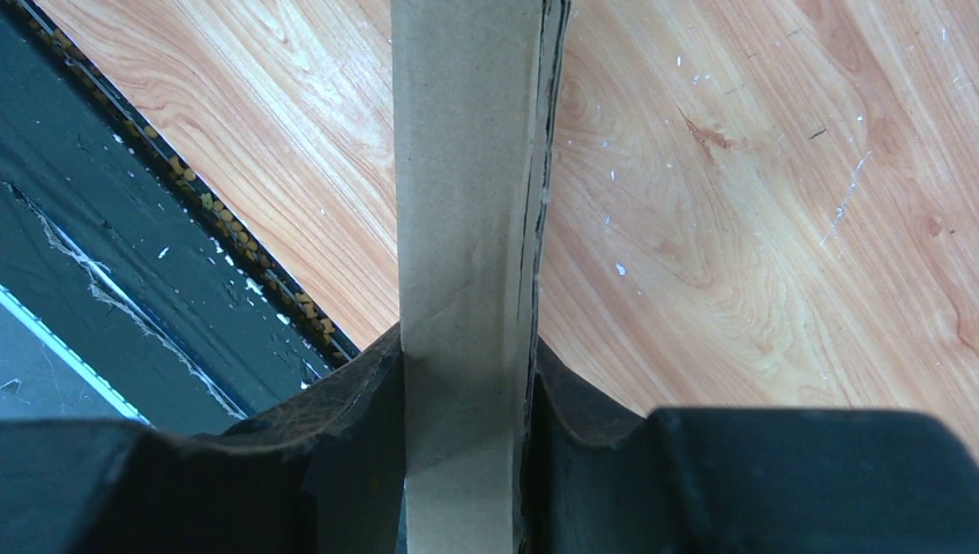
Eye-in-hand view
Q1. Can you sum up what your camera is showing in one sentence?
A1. My two dark gripper fingers are closed around a long piece of brown cardboard, seen above a wood-grain surface.

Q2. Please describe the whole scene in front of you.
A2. A long, flat piece of brown cardboard runs from the top of the view down between my two dark gripper fingers. Behind it is a light wood-grain surface with scratches and small white specks. On the left, the surface ends at a scuffed black edge, with a bluish-grey area visible beyond it.

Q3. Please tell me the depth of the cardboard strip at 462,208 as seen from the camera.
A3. 10.5 centimeters.

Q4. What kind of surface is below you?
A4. It is a light brown wood-grain surface with a worn black edge.

